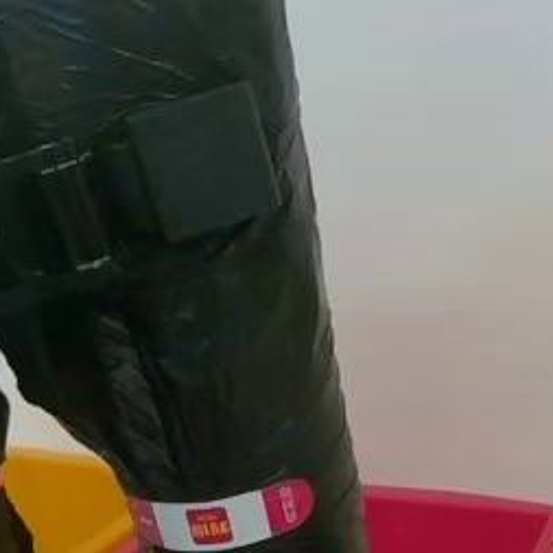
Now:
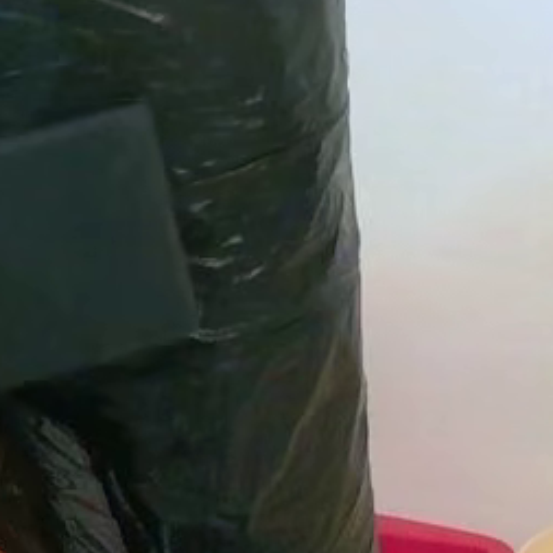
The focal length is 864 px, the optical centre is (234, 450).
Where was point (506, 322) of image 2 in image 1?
out of view
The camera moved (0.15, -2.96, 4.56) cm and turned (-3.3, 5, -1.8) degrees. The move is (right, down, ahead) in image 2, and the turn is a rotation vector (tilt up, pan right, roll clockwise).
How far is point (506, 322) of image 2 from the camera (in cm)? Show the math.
Same point in image 1: out of view, so can't triangulate
Estimated depth ≈ 40.5 cm
